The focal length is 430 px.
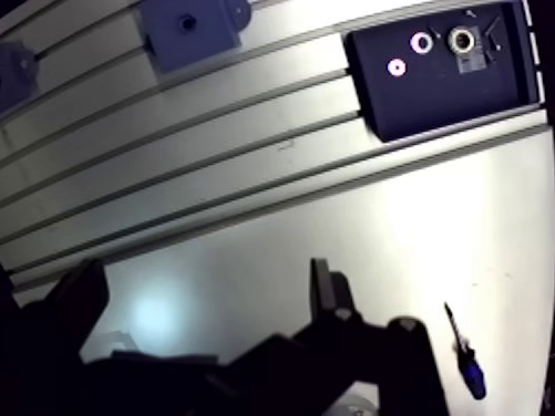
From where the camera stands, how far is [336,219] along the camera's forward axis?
0.499 metres

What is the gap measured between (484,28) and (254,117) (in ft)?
0.944

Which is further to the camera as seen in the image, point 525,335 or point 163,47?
point 525,335

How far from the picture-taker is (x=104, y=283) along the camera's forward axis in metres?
0.167

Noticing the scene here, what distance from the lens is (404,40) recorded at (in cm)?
42.3

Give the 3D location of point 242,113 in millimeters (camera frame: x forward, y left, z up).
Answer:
(463, 39, 105)

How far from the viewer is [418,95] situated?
0.446 meters

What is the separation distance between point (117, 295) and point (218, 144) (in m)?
0.253

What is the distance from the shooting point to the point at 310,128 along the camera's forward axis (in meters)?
0.474

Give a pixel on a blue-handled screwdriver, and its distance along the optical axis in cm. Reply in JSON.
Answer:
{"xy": [471, 371], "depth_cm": 56.3}

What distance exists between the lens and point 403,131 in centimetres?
45.6

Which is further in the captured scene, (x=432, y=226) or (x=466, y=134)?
(x=432, y=226)

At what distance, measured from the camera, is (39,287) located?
0.537m

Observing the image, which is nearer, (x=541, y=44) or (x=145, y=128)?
(x=145, y=128)

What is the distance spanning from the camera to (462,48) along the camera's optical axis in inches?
16.53

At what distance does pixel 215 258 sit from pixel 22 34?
1.231ft

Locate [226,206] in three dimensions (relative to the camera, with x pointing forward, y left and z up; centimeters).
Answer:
(50.6, 6.1, 0.2)

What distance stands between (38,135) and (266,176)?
29.4 centimetres
